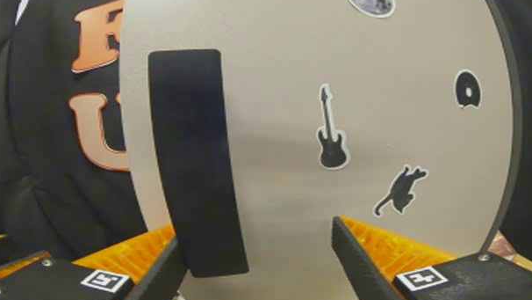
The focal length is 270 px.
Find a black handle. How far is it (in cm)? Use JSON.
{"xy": [194, 162], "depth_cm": 11.6}
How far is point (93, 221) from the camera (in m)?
0.834
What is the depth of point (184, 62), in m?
0.110
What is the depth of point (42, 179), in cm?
68.7
